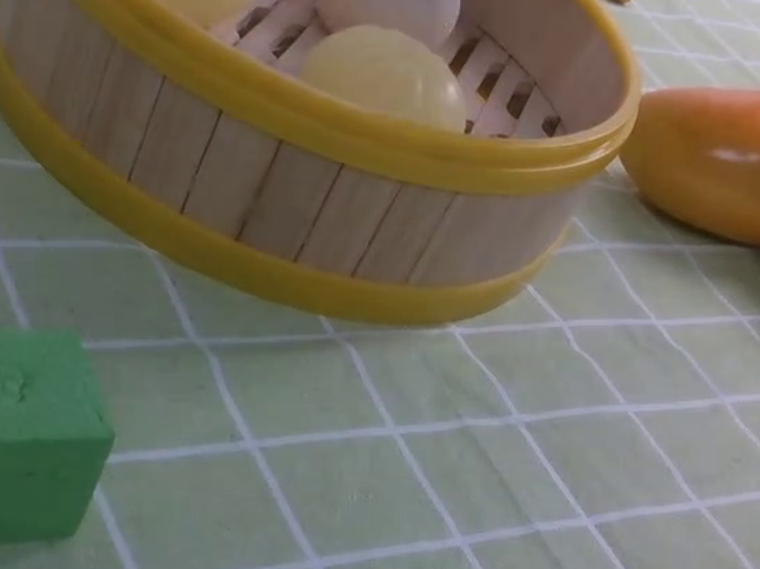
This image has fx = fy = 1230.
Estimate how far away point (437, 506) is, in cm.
33.3
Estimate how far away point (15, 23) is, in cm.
36.9
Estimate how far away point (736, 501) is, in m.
0.387
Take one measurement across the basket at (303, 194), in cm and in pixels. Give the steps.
True size ~ 20.1 cm
Edge pixels: (0, 112), (637, 112)
Size in the image = 637 - 0 = 637 px
